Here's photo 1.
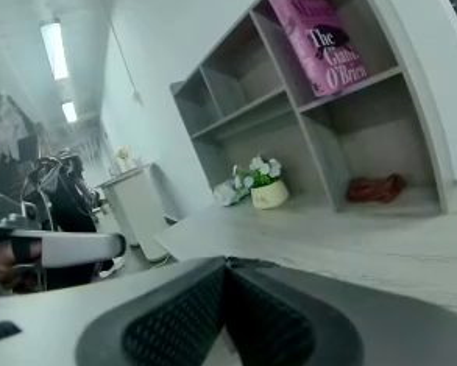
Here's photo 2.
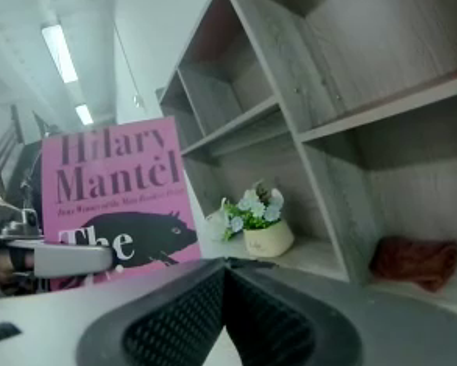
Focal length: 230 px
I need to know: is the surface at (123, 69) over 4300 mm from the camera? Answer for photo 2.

no

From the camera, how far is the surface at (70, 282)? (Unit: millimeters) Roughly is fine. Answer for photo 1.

221 mm

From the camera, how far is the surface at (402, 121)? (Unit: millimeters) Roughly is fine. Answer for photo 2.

299 mm

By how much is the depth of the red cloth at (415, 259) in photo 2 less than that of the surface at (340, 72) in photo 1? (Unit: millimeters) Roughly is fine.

101 mm

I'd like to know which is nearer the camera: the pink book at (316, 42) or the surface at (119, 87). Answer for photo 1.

the pink book at (316, 42)

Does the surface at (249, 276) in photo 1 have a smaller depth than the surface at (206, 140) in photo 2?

yes

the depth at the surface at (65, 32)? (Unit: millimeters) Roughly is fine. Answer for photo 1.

1965 mm

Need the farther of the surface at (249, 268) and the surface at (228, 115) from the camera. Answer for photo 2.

the surface at (228, 115)

